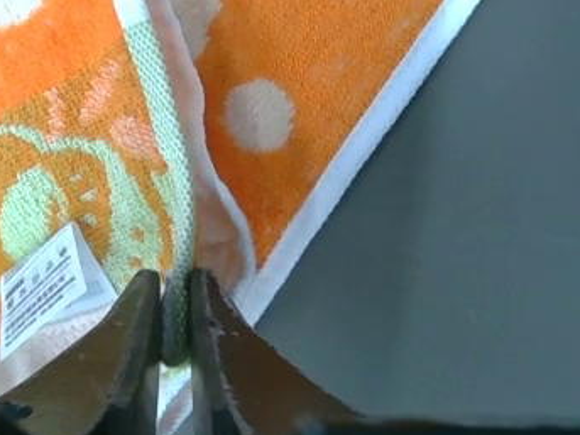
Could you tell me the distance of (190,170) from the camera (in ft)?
0.48

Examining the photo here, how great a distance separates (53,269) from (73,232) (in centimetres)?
1.1

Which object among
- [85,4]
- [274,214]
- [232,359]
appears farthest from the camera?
[274,214]

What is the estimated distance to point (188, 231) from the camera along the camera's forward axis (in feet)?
0.48

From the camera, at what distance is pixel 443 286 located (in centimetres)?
16.1

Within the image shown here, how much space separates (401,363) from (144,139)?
8.2 centimetres

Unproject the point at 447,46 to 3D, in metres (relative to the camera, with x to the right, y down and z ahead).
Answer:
(0.034, -0.038, 0.151)

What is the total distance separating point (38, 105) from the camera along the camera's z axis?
15.3 centimetres

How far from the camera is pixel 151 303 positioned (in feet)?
0.39

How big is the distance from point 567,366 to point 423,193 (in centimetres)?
4.9

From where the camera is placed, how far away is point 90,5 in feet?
0.47

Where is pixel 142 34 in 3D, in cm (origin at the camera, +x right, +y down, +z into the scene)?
(-3.2, -4.0, 14.2)

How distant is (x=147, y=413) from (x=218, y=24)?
0.331 ft

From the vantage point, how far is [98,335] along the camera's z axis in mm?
100

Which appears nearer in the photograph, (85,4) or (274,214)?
(85,4)

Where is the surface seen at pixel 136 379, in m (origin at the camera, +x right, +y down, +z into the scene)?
(-0.020, 0.021, 0.085)

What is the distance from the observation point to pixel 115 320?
107mm

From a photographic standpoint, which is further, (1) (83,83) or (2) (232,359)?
(1) (83,83)

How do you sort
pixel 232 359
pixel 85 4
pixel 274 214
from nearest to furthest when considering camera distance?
pixel 232 359
pixel 85 4
pixel 274 214

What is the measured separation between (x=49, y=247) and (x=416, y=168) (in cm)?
9.1

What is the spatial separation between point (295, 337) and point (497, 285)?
0.05 meters

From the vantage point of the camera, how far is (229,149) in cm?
16.8

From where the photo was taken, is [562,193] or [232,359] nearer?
[232,359]
